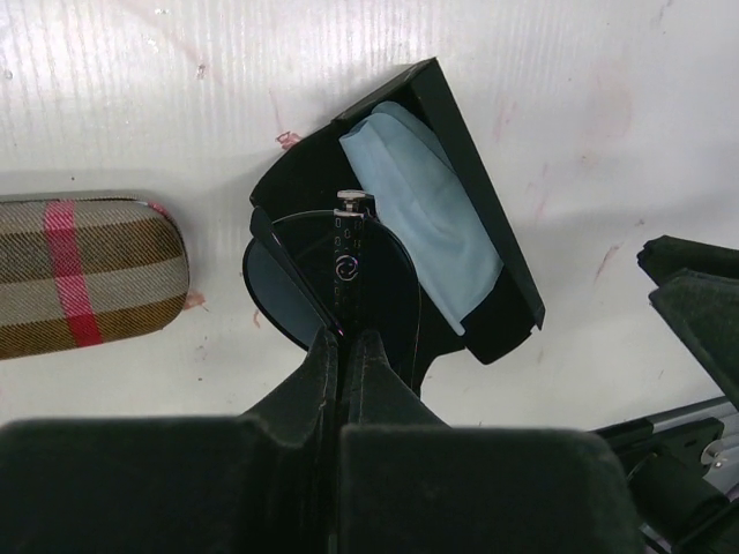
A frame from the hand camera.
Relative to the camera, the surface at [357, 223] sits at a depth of 12.5 cm.
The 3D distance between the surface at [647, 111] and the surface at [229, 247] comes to 26.7 cm.
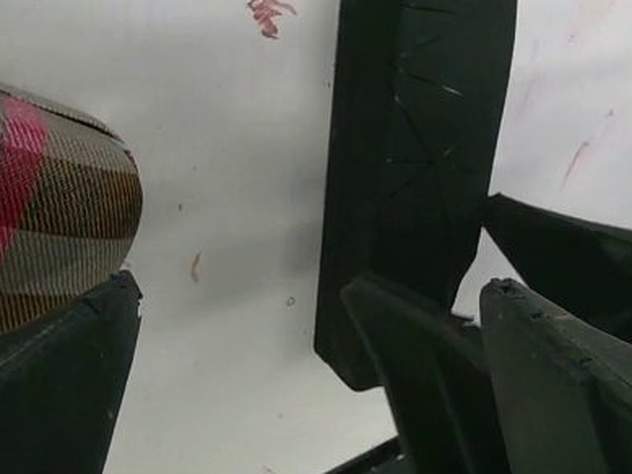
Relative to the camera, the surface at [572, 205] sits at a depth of 38.0 cm.
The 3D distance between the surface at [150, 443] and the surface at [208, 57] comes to 15.1 cm.
